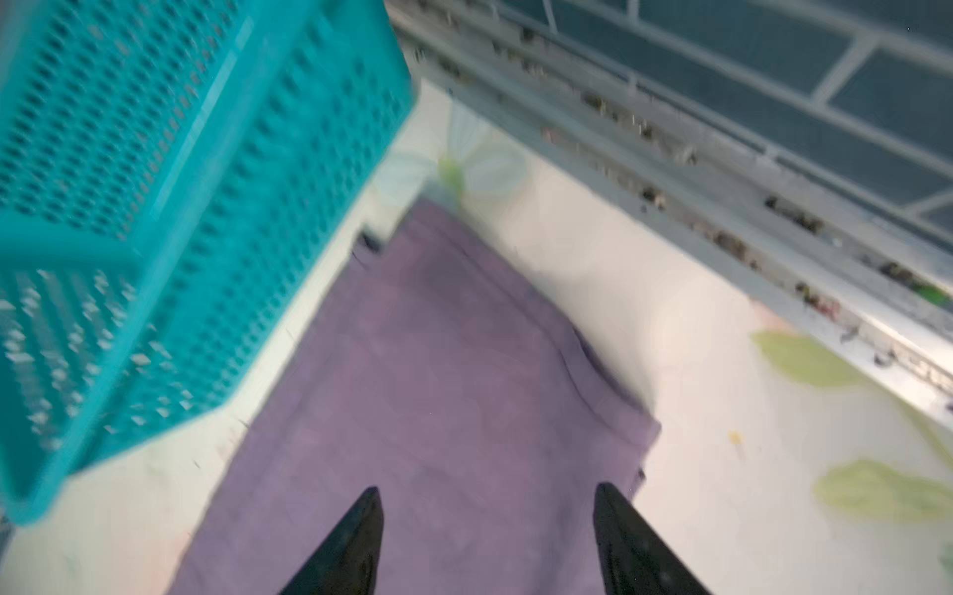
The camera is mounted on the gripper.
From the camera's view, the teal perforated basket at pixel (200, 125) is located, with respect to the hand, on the left.
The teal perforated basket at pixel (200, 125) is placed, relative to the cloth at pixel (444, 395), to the left in this shot.
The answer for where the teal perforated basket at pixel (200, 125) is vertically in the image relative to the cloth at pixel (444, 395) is up.
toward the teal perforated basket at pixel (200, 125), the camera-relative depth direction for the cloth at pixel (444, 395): farther
